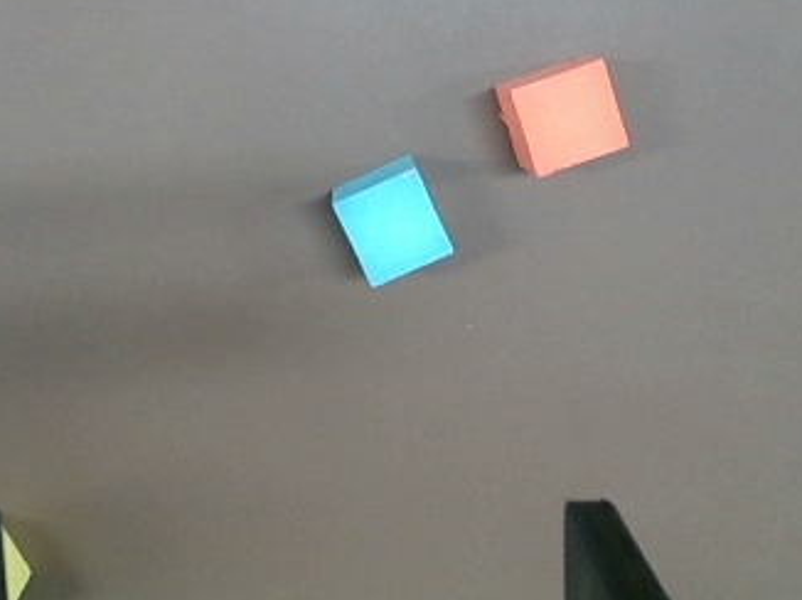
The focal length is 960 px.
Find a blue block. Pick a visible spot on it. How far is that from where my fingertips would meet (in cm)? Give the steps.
Where the fingertips would meet: at (287, 517), depth ≈ 16.4 cm
Blue block: at (385, 210), depth ≈ 60.5 cm
Forward = object depth - fingertip depth = 60.5 - 16.4 = 44.1 cm
Right of the fingertips ≈ 3.3 cm
Down from the fingertips ≈ -3.5 cm
Total distance = √(forward² + right² + down²) = √(44.1² + 3.3² + (-3.5)²) = 44.4 cm
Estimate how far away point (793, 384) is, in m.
0.688
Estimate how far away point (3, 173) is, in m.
0.657
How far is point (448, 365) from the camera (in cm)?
68.2
